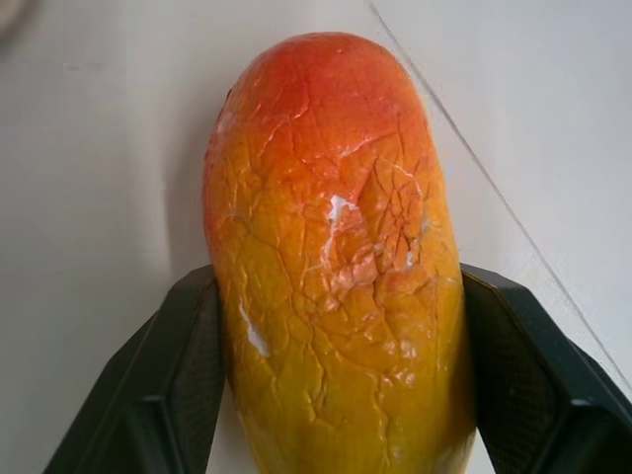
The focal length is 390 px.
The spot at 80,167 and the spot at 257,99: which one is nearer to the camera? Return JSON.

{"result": "spot at 257,99"}

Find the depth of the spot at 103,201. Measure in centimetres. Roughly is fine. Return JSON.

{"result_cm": 10}

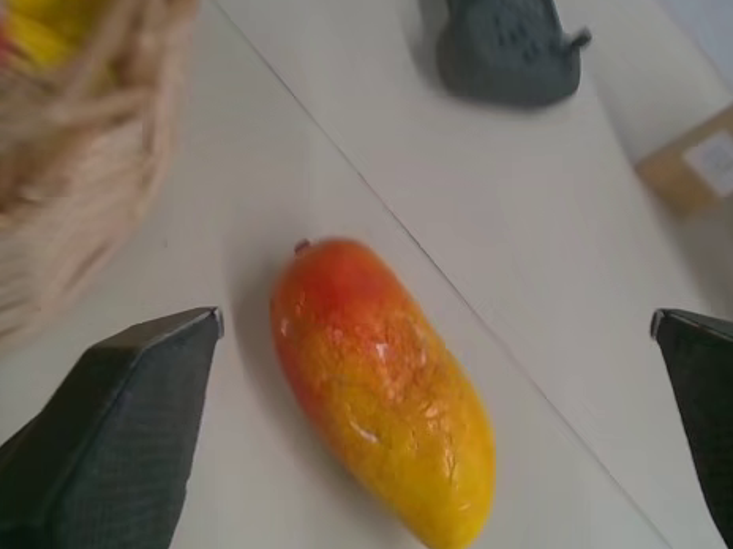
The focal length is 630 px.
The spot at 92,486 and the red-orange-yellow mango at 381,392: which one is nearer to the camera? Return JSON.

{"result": "spot at 92,486"}

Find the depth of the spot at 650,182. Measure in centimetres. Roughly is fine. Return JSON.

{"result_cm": 42}

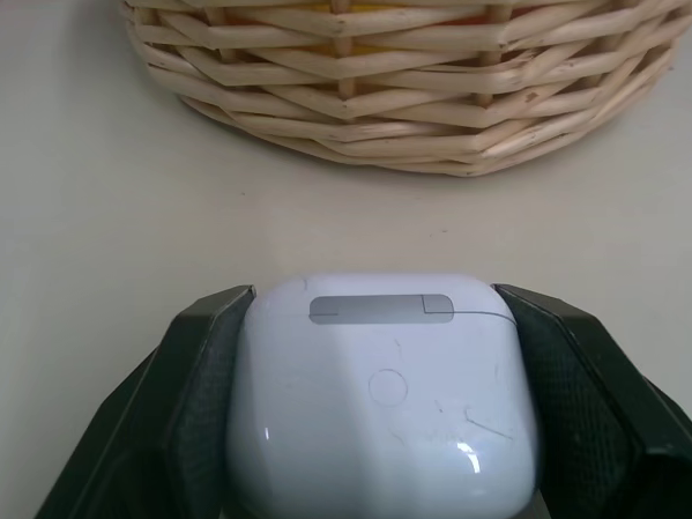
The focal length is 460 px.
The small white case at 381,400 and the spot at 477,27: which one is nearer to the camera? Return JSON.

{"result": "small white case at 381,400"}

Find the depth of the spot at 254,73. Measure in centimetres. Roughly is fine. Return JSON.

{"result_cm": 12}

